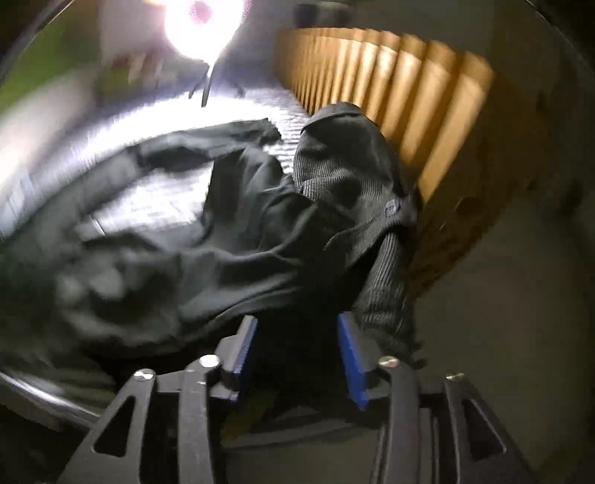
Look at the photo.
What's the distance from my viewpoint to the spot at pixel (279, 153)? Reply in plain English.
42.4 cm.
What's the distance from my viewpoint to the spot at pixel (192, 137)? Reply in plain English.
39.4 cm.
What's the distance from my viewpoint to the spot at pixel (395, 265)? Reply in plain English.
17.2 cm.
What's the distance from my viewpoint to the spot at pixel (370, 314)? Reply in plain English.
15.5 cm.
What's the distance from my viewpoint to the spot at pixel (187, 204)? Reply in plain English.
32.8 cm.
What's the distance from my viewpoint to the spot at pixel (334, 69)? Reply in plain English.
37.4 cm.
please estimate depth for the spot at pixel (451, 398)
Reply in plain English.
5.2 cm or so.
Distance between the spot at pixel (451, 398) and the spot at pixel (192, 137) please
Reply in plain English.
~52.6 cm
